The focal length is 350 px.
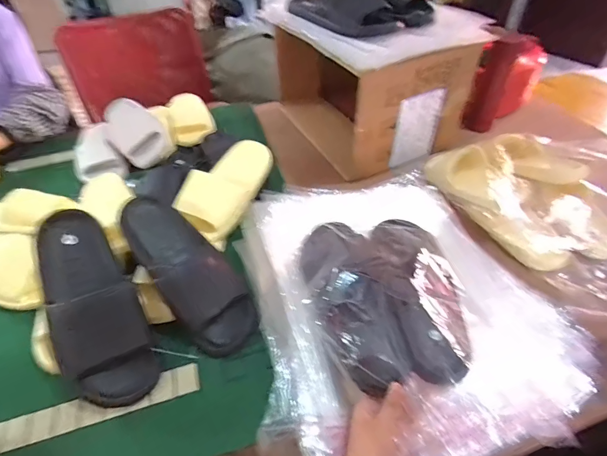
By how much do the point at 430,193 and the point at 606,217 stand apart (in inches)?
11.49

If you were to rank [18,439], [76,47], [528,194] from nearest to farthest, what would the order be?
[18,439], [528,194], [76,47]

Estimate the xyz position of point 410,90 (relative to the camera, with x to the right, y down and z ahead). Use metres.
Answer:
(0.200, -0.256, 0.660)

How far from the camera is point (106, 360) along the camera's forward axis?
1.540 feet

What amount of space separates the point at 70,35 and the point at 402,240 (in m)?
1.120

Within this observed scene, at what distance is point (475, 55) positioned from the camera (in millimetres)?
622

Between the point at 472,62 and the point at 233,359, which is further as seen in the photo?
the point at 472,62

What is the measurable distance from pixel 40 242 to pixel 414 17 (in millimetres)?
752

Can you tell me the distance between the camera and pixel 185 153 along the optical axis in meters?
0.803

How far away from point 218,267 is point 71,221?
22.3 cm

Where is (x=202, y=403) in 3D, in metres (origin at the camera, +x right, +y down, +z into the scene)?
(-0.136, 0.235, 0.473)

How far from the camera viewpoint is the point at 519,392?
1.432ft

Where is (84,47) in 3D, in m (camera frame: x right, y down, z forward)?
(-0.650, -0.536, 1.047)

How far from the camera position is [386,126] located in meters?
0.698

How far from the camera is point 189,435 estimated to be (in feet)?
1.496

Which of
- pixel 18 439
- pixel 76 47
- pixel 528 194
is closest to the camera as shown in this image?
pixel 18 439

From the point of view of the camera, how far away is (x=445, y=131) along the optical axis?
75.3 cm

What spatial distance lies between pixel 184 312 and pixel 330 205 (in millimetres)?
292

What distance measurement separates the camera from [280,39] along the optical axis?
0.838m

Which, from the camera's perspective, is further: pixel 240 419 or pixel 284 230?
pixel 284 230

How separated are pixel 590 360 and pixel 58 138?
133.0 cm

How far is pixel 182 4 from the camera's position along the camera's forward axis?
191.7 cm
